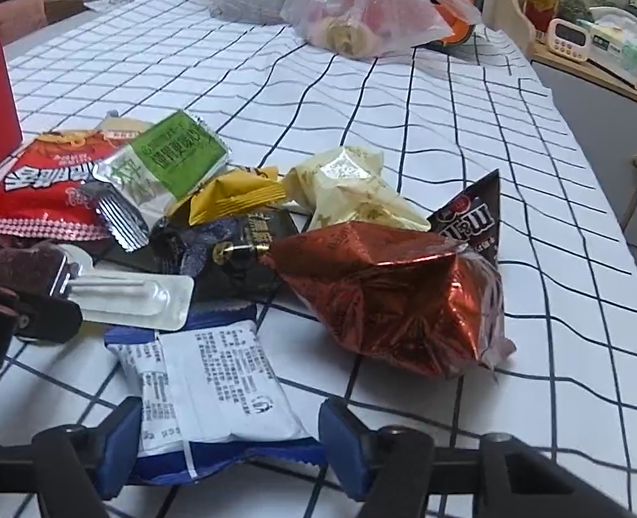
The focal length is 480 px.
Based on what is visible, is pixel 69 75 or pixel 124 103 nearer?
pixel 124 103

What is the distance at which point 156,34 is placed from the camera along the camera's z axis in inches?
23.08

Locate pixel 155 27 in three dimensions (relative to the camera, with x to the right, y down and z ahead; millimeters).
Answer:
(-227, -350, 618)

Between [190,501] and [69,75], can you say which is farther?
[69,75]

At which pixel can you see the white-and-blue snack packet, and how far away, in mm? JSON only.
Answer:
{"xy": [206, 386], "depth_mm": 144}

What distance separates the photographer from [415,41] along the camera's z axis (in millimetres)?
516

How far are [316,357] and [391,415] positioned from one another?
0.04 m

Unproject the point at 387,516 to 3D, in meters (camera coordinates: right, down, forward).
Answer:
(0.012, 0.038, 0.063)

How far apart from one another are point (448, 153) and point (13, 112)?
1.110 ft

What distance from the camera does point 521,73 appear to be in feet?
1.99

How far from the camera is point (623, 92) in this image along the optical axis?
654 mm

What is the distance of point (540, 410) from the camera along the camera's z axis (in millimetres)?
190

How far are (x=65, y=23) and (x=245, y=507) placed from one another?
0.82 m

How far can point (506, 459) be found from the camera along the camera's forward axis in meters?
0.08

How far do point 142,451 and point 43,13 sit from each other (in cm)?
97.6

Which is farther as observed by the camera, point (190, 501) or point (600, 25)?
point (600, 25)

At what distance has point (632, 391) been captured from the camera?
0.672 feet

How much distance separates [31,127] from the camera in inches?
13.74
